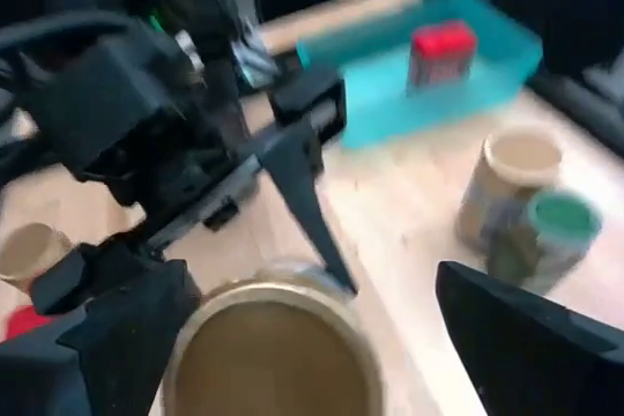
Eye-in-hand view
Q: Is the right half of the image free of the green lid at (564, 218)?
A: no
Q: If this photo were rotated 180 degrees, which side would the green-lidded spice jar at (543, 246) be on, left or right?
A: left
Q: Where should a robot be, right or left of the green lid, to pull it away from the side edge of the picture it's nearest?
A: left
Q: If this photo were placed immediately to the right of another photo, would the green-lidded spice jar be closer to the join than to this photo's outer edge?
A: no
